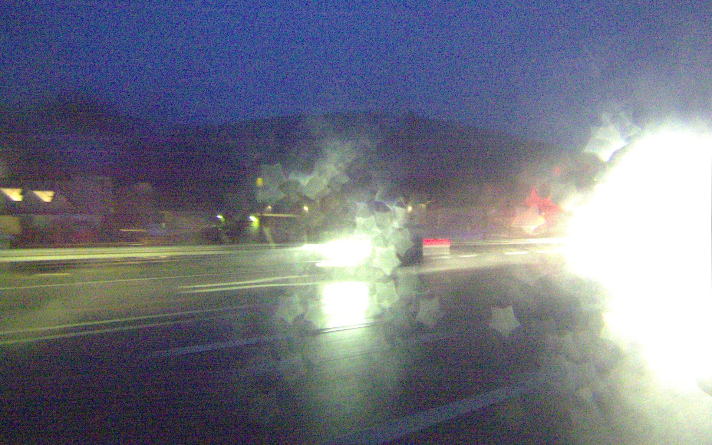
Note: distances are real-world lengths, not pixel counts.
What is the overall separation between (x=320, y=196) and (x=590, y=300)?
185ft

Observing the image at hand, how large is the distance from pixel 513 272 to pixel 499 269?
0.65 meters

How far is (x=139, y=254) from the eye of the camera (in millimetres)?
10838

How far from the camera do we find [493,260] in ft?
47.3

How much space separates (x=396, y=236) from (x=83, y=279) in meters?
8.94

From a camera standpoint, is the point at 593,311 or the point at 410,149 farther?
the point at 410,149

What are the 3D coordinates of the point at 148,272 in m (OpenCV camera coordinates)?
(-6.24, 1.34, 10.81)

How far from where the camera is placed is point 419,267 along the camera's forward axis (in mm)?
12006

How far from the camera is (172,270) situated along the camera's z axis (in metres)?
11.3

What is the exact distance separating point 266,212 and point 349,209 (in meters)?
14.3

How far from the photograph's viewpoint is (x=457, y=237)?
1942 cm

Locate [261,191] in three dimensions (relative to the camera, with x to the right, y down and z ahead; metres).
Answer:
(-14.45, -4.85, 54.38)

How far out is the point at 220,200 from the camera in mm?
41850

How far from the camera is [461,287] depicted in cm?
863

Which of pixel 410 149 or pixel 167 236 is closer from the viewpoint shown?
pixel 410 149

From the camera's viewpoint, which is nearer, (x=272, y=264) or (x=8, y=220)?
(x=272, y=264)

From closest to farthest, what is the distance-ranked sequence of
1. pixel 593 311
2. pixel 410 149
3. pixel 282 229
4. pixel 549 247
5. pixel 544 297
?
pixel 593 311 → pixel 544 297 → pixel 549 247 → pixel 410 149 → pixel 282 229

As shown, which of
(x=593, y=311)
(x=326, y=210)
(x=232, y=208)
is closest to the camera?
(x=593, y=311)

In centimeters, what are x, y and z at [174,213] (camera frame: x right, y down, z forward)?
(-2282, -144, 4526)

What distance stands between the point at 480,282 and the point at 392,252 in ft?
9.79

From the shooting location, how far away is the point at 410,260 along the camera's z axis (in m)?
11.8

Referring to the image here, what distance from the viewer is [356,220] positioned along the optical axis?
209 ft

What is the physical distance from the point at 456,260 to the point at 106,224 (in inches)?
1587
